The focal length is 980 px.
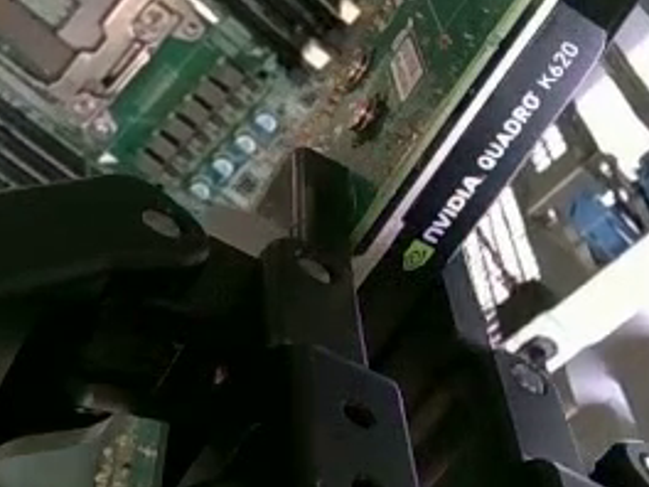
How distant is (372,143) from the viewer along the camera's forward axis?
0.138 meters

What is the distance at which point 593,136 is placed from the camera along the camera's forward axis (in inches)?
11.33

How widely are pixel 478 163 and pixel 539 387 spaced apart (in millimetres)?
30

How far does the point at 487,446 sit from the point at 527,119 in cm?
4.2

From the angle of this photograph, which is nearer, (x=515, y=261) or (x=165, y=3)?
(x=515, y=261)

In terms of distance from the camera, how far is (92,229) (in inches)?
3.89

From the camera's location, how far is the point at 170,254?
0.338 feet

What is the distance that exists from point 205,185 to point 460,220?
10.83 inches

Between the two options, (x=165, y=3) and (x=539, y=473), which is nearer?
(x=539, y=473)

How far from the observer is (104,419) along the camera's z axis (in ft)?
0.343

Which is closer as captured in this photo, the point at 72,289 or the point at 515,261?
the point at 72,289

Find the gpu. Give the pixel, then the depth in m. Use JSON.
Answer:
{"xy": [490, 45], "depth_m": 0.122}

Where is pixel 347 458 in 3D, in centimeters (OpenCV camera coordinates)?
(0.2, 1.8, 8.2)

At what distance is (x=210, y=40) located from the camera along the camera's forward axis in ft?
1.217

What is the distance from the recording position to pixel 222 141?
1.283ft

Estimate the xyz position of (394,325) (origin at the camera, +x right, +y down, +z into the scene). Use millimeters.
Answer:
(10, 11, 134)

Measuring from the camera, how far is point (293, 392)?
0.291 feet
